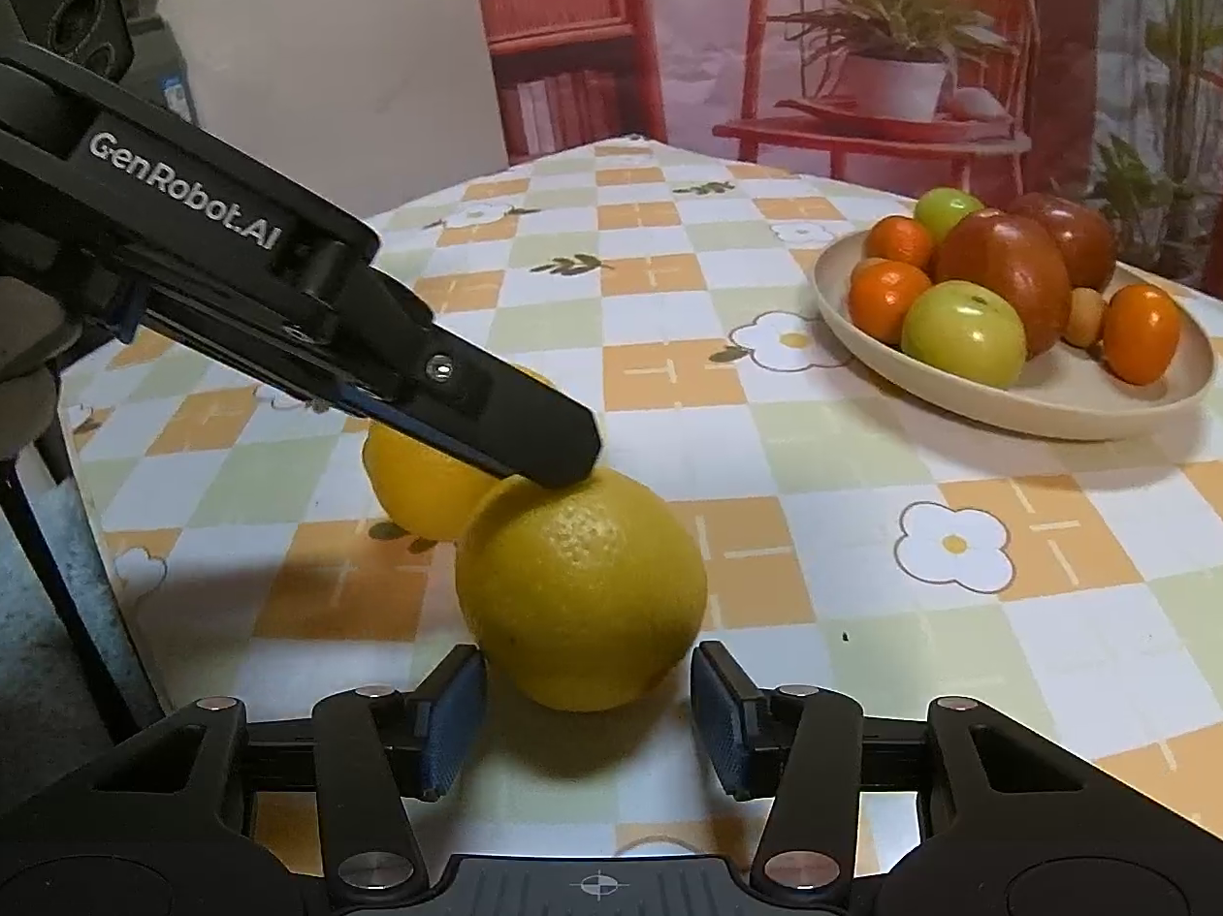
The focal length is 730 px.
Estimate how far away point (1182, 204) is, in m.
0.789
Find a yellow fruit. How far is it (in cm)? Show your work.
Position in the image: (583, 587)
Edges: (488, 499), (670, 669)
Apparent size = √((670 − 488)² + (669 − 499)²) = 249 px
True size ≈ 4.8 cm
Depth = focal length × true size ÷ apparent size = 730 × 4.8 ÷ 249 = 14.1 cm
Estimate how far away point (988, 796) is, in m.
0.062
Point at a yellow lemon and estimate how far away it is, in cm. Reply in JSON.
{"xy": [427, 490], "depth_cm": 20.1}
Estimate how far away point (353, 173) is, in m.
1.199
